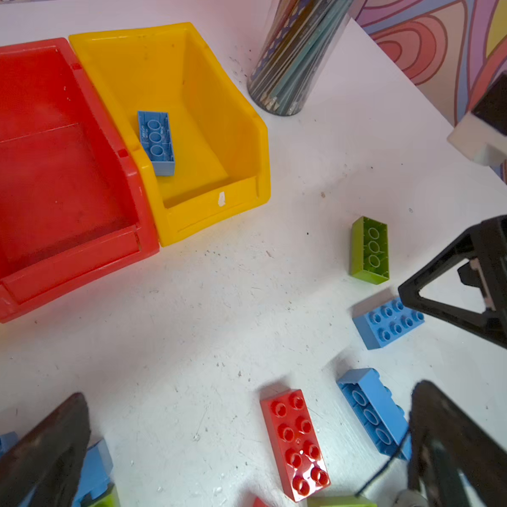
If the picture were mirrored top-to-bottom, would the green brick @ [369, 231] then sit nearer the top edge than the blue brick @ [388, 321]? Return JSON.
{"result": "no"}

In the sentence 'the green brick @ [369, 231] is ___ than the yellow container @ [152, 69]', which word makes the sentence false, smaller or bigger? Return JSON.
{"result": "bigger"}

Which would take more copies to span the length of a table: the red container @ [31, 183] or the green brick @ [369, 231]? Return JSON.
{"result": "the green brick"}

